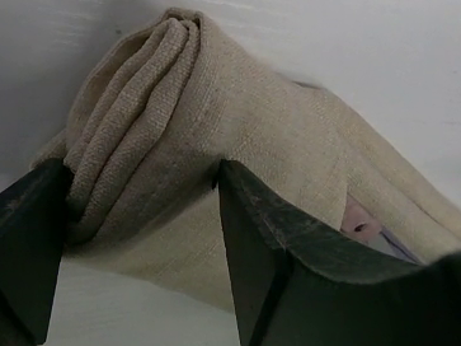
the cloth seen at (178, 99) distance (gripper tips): 1 in
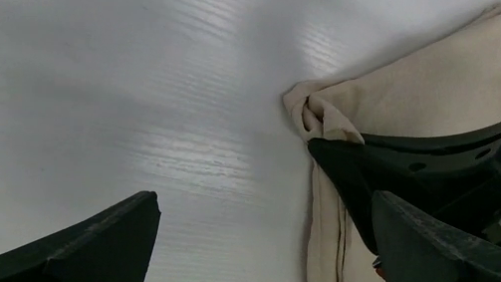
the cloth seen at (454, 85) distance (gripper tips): 9 in
